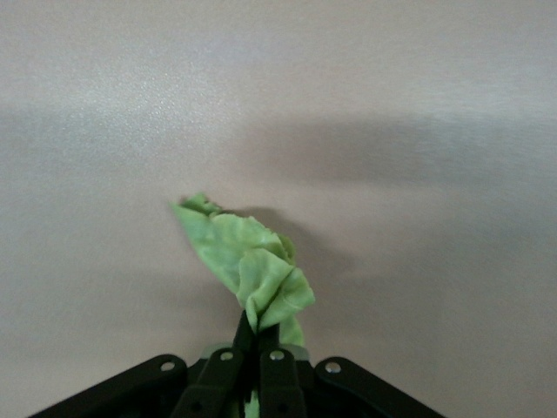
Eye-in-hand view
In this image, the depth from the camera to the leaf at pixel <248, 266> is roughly 5.7 in.
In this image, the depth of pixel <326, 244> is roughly 7.1 in.
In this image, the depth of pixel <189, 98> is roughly 6.4 in.
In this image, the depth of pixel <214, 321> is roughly 7.6 in.
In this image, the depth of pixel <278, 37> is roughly 6.2 in.
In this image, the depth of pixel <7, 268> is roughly 7.3 in.
